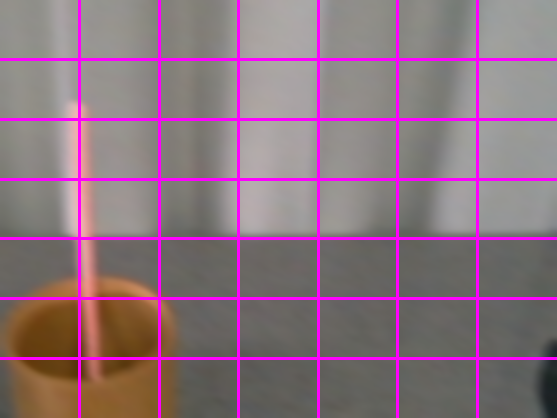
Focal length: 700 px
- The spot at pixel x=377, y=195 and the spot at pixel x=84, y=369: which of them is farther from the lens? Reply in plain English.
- It would be the spot at pixel x=377, y=195.
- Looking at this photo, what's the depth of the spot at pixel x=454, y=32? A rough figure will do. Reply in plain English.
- Close to 599 mm.
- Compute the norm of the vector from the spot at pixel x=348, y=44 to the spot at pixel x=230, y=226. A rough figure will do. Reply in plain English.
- They're about 200 mm apart.
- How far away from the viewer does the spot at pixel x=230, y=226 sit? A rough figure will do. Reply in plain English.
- Approximately 661 mm.
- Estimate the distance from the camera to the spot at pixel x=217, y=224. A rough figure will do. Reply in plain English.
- About 664 mm.
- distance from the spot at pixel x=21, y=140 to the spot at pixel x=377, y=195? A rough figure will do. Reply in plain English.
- ~332 mm
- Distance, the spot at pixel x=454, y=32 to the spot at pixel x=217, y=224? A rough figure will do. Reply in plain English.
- Roughly 265 mm in a straight line.
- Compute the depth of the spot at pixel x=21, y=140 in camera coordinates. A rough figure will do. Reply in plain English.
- Roughly 618 mm from the viewpoint.
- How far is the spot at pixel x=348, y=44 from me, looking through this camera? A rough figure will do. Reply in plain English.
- The spot at pixel x=348, y=44 sits about 569 mm away.
